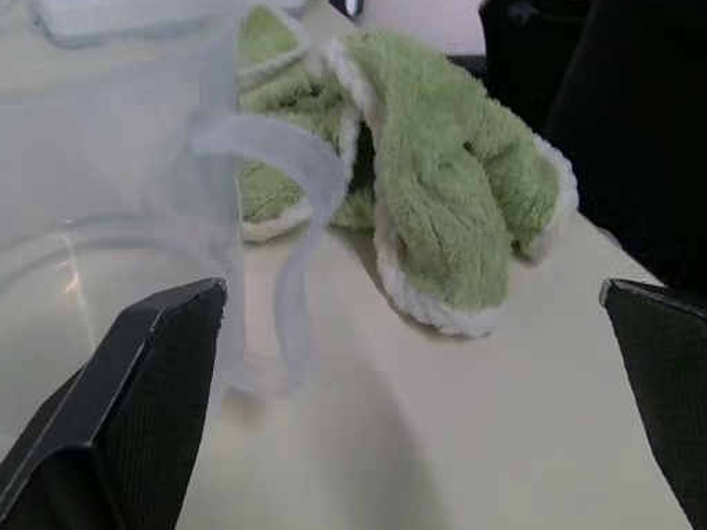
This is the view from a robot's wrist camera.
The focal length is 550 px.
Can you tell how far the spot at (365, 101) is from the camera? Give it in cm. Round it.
about 20 cm
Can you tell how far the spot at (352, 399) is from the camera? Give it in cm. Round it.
about 16 cm
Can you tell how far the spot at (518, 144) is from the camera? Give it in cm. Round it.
about 21 cm
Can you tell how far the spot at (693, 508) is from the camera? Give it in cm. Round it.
about 8 cm
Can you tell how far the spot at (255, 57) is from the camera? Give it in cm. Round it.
about 29 cm
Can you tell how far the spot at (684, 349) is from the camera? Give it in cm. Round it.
about 8 cm
